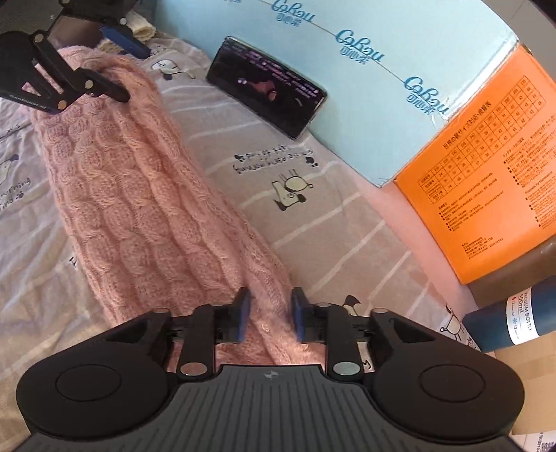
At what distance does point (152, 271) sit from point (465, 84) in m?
0.314

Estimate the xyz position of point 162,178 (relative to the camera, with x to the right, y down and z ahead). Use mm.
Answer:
(-74, -37, 168)

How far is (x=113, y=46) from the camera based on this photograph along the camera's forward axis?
0.250m

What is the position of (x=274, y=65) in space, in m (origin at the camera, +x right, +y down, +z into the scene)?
(0.006, -0.201, 0.269)

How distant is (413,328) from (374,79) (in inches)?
10.03

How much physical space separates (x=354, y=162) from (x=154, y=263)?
0.875ft

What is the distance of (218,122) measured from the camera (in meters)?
0.268

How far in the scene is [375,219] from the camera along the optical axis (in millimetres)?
284

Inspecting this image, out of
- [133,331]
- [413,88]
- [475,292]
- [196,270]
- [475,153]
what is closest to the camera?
[133,331]

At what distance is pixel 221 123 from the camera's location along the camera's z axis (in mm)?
268

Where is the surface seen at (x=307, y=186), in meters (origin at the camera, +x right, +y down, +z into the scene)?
(0.041, -0.047, 0.270)

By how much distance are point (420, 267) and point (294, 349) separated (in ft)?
0.711

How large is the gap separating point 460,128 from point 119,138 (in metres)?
0.361

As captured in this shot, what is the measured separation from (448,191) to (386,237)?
119 millimetres

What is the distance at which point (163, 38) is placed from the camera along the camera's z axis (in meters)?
0.307

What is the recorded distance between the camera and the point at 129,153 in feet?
0.546

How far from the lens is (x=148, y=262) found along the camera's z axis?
5.74 inches

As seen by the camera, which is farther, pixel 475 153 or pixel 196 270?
pixel 475 153

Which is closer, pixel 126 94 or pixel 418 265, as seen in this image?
pixel 126 94

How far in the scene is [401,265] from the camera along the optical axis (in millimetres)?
264

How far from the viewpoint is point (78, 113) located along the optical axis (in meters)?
0.162

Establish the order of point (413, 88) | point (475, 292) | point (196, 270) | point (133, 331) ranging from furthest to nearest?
point (475, 292), point (413, 88), point (196, 270), point (133, 331)

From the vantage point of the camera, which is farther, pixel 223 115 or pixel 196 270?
pixel 223 115
